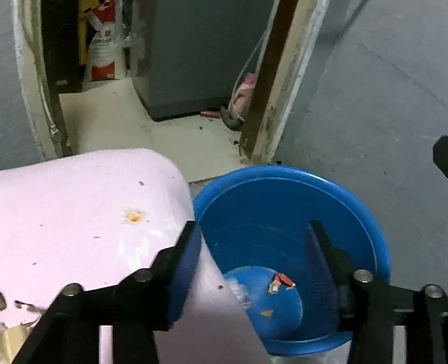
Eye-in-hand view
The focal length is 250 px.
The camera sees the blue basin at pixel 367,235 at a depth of 31.1 cm.
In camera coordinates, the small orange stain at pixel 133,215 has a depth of 17.8 cm.
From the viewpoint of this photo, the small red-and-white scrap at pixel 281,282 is 50.7 cm away.
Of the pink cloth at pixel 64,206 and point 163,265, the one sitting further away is the pink cloth at pixel 64,206.
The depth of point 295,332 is 42.9 cm.
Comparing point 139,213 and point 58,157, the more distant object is point 58,157.
